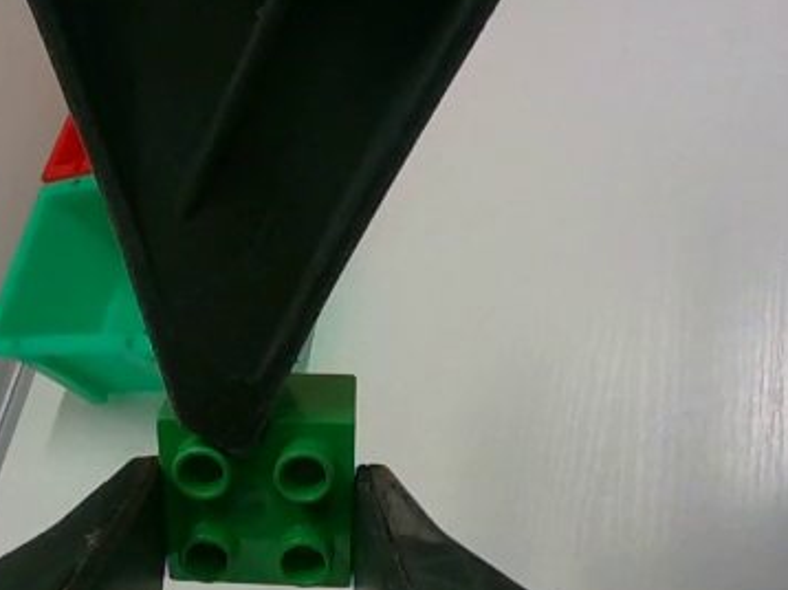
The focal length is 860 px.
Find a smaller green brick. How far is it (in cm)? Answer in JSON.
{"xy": [263, 518], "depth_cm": 13.8}
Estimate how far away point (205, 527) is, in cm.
13.7
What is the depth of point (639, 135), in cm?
41.9
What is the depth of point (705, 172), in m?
0.393
